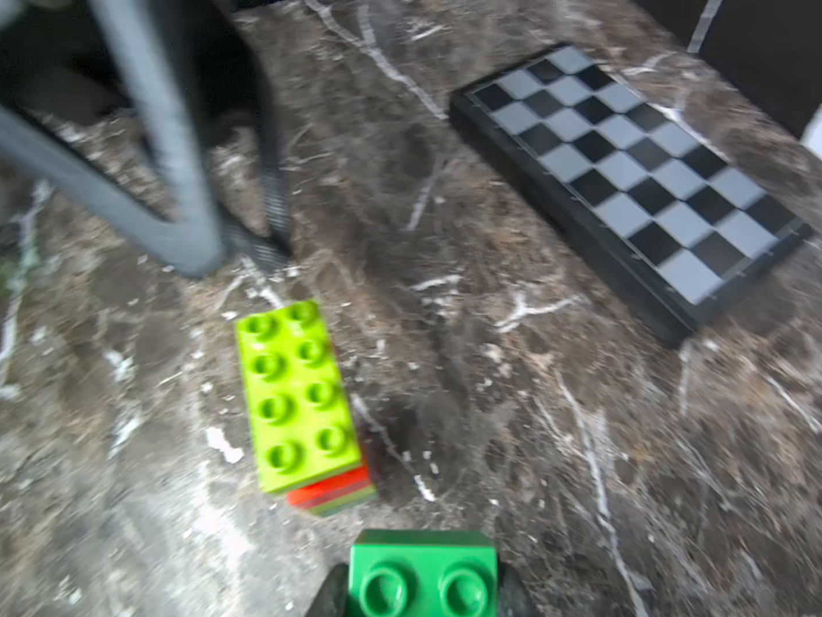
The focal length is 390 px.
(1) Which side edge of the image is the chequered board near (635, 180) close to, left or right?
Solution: right
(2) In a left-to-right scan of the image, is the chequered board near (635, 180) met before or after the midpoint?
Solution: after
